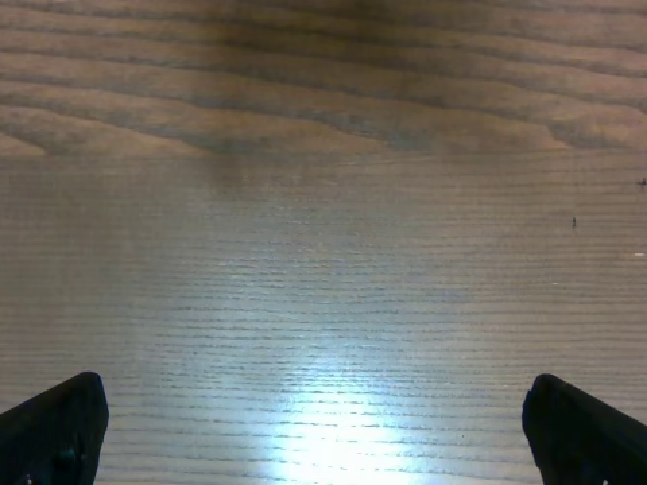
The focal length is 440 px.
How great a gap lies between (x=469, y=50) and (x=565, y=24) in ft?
0.151

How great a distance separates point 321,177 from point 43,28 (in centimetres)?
14.3

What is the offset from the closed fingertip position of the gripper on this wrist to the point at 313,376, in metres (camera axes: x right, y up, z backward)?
(-0.003, -0.034, -0.127)

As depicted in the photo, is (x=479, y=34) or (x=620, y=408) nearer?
(x=479, y=34)

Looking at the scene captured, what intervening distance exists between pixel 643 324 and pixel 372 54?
0.632ft

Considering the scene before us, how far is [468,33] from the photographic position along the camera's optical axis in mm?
202

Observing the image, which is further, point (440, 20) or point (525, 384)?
point (525, 384)

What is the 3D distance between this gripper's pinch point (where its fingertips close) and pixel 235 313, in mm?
128

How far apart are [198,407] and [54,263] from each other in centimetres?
10.1

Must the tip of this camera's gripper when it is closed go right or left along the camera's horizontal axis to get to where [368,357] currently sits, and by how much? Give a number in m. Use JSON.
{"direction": "right", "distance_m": 0.025}

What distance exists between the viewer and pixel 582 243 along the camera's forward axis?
0.218 m

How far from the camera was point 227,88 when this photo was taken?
0.661 feet

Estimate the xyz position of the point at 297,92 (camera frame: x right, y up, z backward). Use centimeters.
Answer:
(-1.2, 7.0, -20.3)

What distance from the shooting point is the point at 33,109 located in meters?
0.199

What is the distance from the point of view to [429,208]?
21.3 centimetres

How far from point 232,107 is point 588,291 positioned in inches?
7.78

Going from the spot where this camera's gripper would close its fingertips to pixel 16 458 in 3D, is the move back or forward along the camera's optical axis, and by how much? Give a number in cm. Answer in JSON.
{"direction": "back", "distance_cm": 2.8}

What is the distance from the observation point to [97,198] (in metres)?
0.206

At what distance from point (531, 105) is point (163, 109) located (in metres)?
0.173

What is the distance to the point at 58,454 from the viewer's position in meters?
0.079

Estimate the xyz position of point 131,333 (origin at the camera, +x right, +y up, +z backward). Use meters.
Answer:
(-0.096, -0.045, -0.215)

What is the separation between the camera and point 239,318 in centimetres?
21.7

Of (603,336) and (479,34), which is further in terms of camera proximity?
(603,336)

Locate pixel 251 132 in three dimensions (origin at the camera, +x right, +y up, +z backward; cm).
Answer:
(-3.4, 5.1, -20.5)

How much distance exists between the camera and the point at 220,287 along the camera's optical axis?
0.703ft
